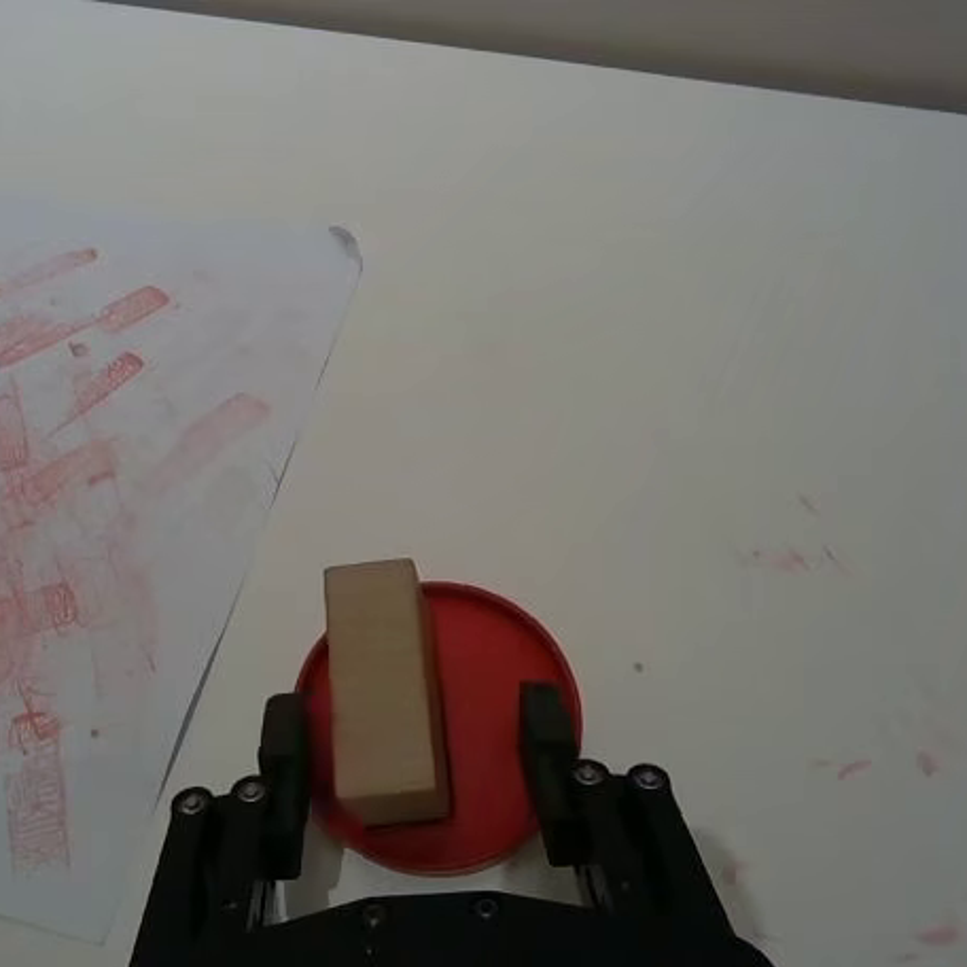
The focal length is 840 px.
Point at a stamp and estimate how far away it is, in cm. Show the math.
Location: (387, 688)
Edge pixels: (371, 563), (394, 823)
Size in the image = sqrt((394 - 371)**2 + (823 - 563)**2) = 261 px
Actual size ~ 4.9 cm
Distance = focal length * actual size / size in the image = 840 * 4.9 / 261 = 15.8 cm
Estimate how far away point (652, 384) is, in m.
0.23
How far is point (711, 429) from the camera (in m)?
0.22
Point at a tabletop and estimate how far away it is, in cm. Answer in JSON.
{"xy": [821, 560], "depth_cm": 20.3}
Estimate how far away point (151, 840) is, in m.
0.17
